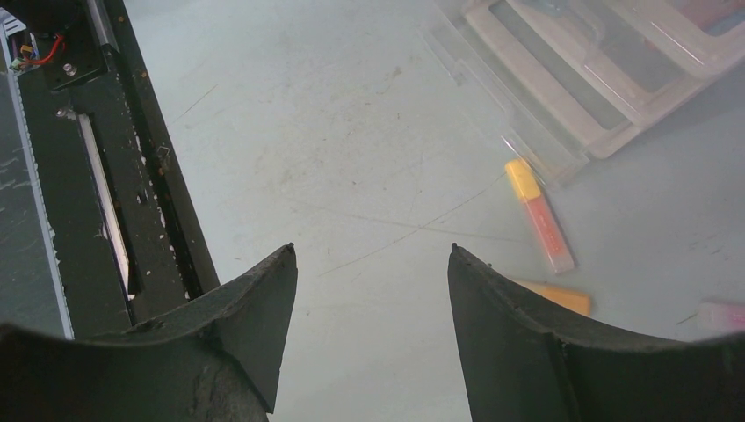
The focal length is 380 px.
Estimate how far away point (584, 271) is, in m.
0.360
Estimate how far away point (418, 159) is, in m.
0.402
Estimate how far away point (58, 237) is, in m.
0.406
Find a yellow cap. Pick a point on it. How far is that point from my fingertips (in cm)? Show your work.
Where the fingertips would meet: at (371, 254), depth ≈ 14.9 cm
Yellow cap: at (524, 182), depth ≈ 37.2 cm
Forward = object depth - fingertip depth = 37.2 - 14.9 = 22.3 cm
Right of the fingertips ≈ 14.8 cm
Down from the fingertips ≈ -4.5 cm
Distance = sqrt(forward^2 + right^2 + down^2) = sqrt(22.3^2 + 14.8^2 + (-4.5)^2) = 27.1 cm
